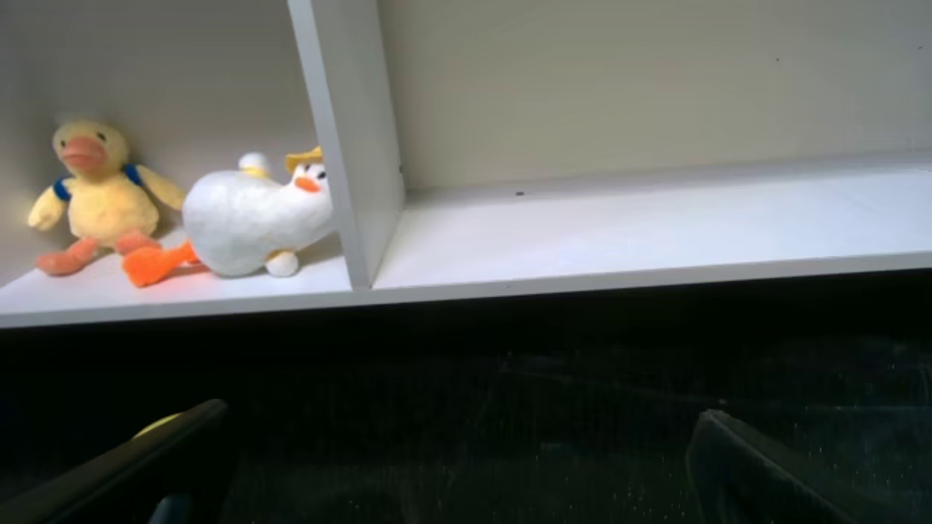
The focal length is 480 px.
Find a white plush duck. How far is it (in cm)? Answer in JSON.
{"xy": [257, 219], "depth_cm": 32.3}
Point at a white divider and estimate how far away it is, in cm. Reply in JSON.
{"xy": [338, 31], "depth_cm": 28.9}
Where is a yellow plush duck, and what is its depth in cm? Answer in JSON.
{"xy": [102, 195], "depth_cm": 39.4}
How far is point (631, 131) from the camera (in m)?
0.45
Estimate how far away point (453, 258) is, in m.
0.35
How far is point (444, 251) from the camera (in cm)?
36.0
